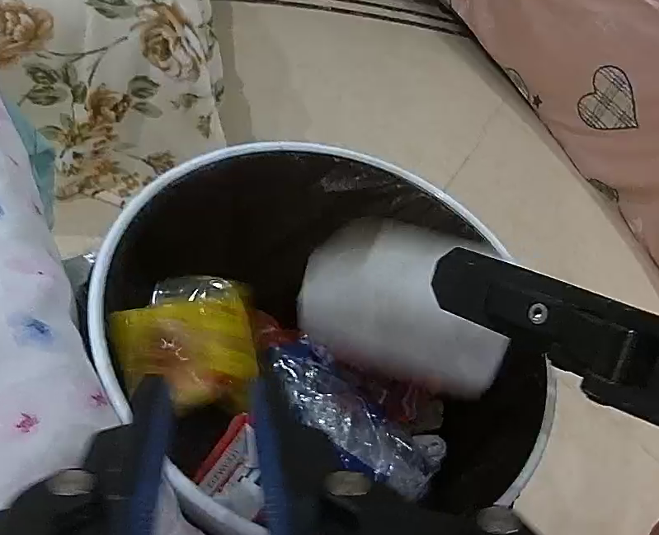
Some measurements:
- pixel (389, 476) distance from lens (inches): 7
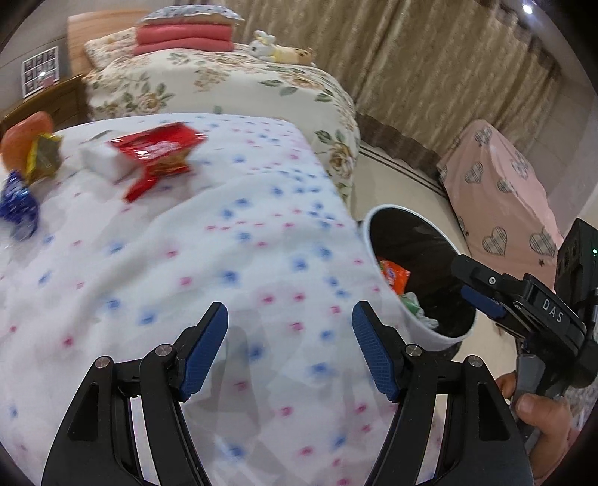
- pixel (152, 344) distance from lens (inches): 4
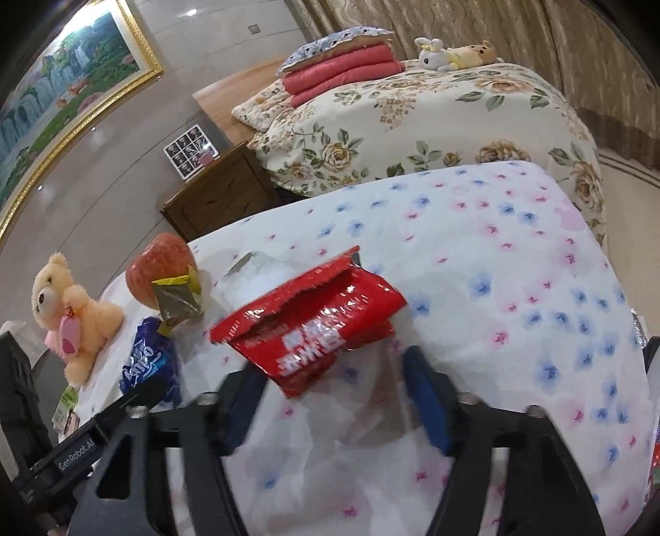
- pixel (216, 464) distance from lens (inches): 2
